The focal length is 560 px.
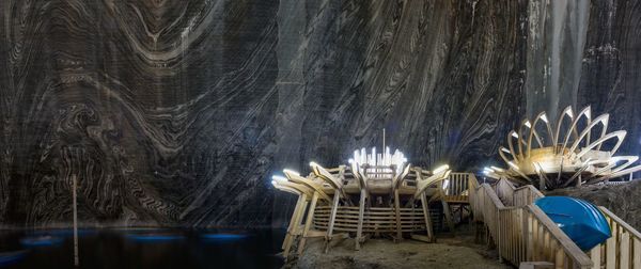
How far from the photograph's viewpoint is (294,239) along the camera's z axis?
46.6 ft

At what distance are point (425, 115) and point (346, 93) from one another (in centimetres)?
309

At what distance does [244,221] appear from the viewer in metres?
20.8

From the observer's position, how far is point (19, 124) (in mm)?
20516

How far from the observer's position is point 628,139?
19078 millimetres

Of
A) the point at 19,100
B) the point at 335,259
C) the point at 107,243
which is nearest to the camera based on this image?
the point at 335,259

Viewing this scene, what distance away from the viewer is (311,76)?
2091cm

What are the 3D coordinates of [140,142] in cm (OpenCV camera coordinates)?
(-667, 30, 2073)

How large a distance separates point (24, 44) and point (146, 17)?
4542mm

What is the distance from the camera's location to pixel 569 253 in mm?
4621

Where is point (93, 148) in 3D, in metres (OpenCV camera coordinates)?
(-8.40, 0.53, 20.70)

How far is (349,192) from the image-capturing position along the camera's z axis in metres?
12.7

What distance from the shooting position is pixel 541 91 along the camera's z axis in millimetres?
20906

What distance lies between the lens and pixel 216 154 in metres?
20.6

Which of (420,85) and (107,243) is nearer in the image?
(107,243)

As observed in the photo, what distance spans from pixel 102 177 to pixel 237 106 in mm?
5647

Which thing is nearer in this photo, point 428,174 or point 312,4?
point 428,174

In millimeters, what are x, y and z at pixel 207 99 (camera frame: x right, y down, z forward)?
(-4165, -1283, 20688)

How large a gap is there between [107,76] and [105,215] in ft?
16.9

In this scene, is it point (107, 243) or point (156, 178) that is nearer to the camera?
point (107, 243)

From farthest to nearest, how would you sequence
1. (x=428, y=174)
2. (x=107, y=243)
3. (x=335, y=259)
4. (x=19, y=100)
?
(x=19, y=100) > (x=107, y=243) > (x=428, y=174) > (x=335, y=259)

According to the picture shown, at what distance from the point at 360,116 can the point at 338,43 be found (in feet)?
9.51

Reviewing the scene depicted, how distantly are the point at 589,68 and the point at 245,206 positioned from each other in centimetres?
1347
